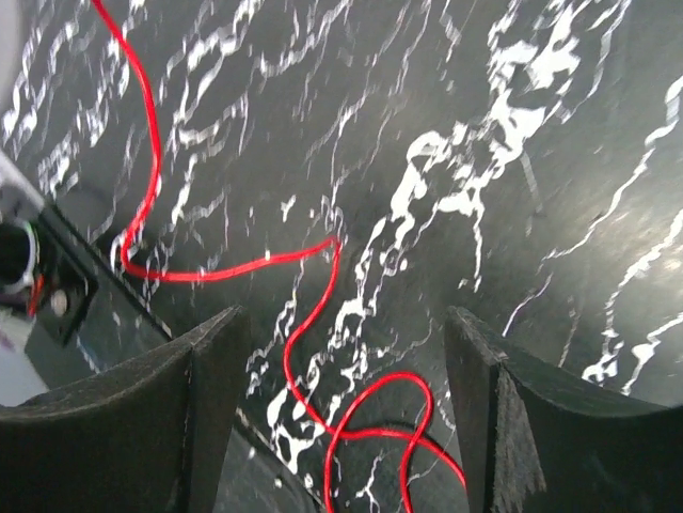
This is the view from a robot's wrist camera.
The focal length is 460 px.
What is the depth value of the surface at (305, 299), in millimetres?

around 292 mm

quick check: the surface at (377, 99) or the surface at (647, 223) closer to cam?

the surface at (647, 223)

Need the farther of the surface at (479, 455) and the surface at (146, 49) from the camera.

the surface at (146, 49)

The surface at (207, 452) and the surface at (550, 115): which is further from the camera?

the surface at (550, 115)

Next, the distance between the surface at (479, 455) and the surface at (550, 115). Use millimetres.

around 186 mm

